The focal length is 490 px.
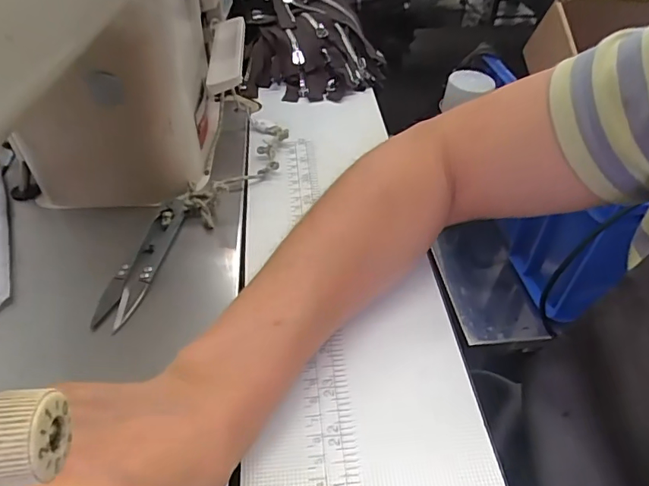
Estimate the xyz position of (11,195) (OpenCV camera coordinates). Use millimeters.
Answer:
(-221, -33, 345)

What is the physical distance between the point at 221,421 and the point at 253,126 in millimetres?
284

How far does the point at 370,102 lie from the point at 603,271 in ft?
1.231

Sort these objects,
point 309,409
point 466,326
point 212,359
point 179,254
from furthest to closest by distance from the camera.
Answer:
point 466,326 → point 179,254 → point 309,409 → point 212,359

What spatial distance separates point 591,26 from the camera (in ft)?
2.031

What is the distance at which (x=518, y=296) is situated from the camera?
2.092ft

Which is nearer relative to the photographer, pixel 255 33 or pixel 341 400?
pixel 341 400

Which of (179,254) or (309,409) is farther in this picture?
(179,254)

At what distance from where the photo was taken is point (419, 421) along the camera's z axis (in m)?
0.236

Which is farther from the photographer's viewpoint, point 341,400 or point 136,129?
point 136,129

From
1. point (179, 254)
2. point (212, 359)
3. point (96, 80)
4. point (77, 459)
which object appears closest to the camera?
point (77, 459)

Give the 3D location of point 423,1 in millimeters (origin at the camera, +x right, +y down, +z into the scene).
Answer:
(491, -1201, 2443)

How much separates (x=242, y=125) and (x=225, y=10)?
133 mm

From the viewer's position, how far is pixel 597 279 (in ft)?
2.009

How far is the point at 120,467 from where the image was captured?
0.156 meters

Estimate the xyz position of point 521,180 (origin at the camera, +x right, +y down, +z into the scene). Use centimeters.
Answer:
(11.3, -3.6, 27.8)

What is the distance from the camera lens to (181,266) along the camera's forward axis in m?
0.307

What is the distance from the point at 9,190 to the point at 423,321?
0.300 metres

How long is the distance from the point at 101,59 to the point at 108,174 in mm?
78

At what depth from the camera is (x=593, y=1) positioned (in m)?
0.597

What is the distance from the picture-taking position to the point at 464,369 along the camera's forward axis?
0.257 m

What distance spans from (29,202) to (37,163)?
0.040 meters

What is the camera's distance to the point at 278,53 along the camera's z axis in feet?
1.577
